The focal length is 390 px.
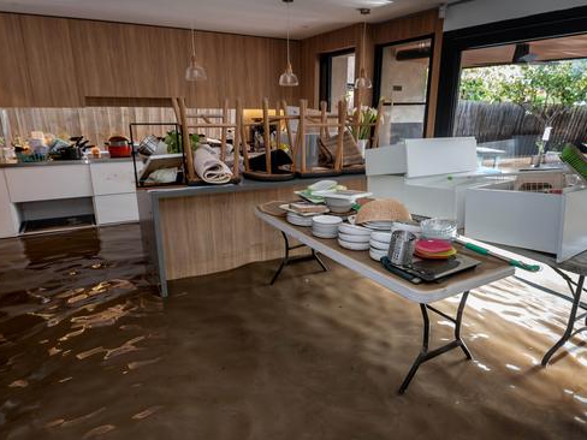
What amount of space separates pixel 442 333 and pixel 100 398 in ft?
6.45

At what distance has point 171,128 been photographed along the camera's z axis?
5.74m

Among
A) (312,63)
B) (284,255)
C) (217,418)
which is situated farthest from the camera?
(312,63)

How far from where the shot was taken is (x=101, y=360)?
7.49ft

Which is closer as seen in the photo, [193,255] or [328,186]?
[328,186]

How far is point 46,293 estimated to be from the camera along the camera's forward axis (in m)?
3.13

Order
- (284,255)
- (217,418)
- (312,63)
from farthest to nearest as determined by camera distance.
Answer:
(312,63) → (284,255) → (217,418)

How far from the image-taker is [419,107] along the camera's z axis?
4194 millimetres

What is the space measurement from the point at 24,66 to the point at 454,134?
189 inches

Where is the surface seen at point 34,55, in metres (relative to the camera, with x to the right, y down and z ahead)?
(-2.94, -1.87, 4.65)

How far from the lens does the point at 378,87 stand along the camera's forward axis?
4.72 meters

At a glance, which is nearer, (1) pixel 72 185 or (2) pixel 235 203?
(2) pixel 235 203

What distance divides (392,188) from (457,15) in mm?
2257

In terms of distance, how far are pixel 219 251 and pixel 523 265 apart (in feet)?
8.07

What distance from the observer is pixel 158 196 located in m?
2.67

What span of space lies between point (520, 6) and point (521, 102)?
742 mm

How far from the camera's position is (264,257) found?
3.65m

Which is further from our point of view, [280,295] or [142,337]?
[280,295]

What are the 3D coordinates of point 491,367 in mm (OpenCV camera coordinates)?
(1110, 824, 2112)

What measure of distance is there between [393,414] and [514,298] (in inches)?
65.2

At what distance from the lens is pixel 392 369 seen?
2.11 metres

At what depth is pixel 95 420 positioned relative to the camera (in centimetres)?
185

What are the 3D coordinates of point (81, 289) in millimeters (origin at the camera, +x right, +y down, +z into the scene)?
(-1664, 545, 3195)
